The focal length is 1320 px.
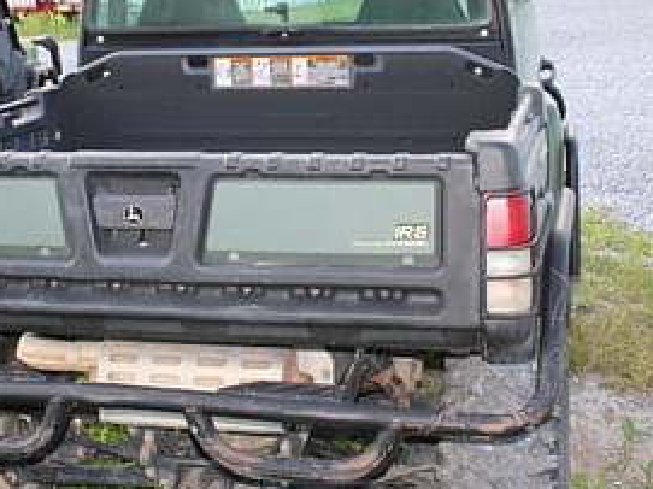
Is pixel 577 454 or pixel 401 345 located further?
pixel 577 454

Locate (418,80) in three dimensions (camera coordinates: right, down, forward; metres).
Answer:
(0.29, -0.52, 4.18)

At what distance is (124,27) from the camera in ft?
15.4

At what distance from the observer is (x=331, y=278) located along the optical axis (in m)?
2.84

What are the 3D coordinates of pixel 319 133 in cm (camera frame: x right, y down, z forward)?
(-2, -37, 435)

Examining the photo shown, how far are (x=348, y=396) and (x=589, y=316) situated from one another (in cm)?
288

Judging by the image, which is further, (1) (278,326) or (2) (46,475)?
(2) (46,475)

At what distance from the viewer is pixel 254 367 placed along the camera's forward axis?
3189 mm

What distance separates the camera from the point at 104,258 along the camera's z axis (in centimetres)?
297

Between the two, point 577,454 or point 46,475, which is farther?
point 577,454

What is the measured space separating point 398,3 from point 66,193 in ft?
6.55

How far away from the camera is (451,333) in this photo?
2831 millimetres

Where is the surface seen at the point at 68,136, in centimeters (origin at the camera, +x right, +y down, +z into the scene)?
(-87, -36, 439)

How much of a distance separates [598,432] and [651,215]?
3.47 metres

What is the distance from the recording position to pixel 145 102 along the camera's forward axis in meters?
4.34

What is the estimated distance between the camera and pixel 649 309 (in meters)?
5.90

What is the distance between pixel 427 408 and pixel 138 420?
70 cm

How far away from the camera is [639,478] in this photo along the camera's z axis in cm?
423

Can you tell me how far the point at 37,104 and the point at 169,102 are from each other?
434 millimetres

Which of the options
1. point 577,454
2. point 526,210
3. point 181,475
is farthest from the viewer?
point 577,454

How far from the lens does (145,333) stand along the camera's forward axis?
3.00 m

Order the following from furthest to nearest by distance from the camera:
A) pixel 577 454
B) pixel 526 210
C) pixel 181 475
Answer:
pixel 577 454
pixel 181 475
pixel 526 210

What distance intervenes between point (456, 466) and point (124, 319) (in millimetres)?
891
